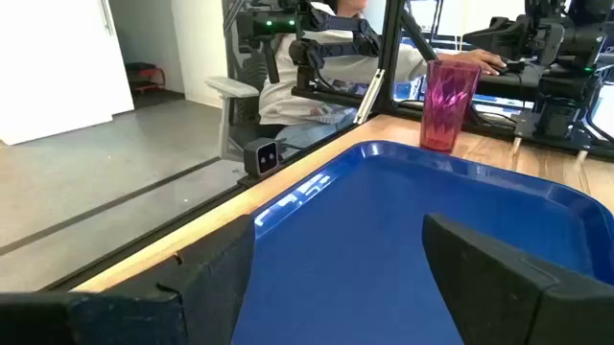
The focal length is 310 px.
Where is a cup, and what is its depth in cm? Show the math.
Position in the image: (453, 77)
Endpoints: (425, 103), (467, 109)
Size in pixels = √((467 - 425)² + (109 - 103)²) = 42 px
Actual size ≈ 7.4 cm
Distance = focal length × actual size / size in pixels = 310 × 7.4 / 42 = 54.6 cm
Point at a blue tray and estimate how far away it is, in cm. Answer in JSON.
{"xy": [342, 290], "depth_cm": 29.8}
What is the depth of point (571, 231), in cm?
38.5
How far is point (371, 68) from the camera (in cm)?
88.4
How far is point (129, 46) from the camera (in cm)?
384.8
